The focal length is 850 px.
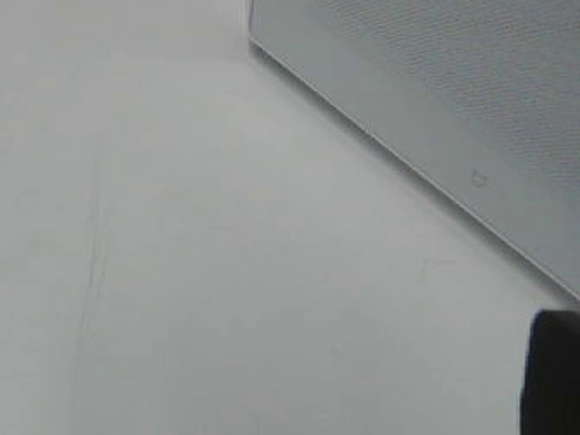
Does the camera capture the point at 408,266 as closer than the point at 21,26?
Yes

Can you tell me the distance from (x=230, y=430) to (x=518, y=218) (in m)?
0.183

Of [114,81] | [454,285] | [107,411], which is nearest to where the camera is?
[107,411]

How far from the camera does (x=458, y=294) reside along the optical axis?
442 millimetres

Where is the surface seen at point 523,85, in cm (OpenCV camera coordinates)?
(10.5, -6.0, 40.2)

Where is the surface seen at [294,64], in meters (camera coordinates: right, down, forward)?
(0.003, -0.096, 0.536)

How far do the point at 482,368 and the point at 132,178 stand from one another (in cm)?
20.7

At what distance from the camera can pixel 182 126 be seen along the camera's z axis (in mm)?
504

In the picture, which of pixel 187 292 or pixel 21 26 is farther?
pixel 21 26

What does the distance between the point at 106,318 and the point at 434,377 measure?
0.157m

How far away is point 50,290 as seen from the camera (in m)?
0.418

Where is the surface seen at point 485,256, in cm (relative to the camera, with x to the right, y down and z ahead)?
(10.1, 2.0, 46.1)

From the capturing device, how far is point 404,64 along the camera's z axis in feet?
1.509

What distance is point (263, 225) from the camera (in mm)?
459

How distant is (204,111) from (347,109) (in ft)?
0.283

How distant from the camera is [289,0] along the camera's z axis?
1.675 ft

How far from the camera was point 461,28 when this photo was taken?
41.7 cm

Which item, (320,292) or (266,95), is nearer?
(320,292)

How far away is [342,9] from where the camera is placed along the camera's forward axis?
482mm

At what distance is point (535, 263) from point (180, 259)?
180 mm

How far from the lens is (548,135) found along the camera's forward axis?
405 mm

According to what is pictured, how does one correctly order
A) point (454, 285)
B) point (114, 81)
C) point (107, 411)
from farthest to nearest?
1. point (114, 81)
2. point (454, 285)
3. point (107, 411)

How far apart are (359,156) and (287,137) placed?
0.044 metres
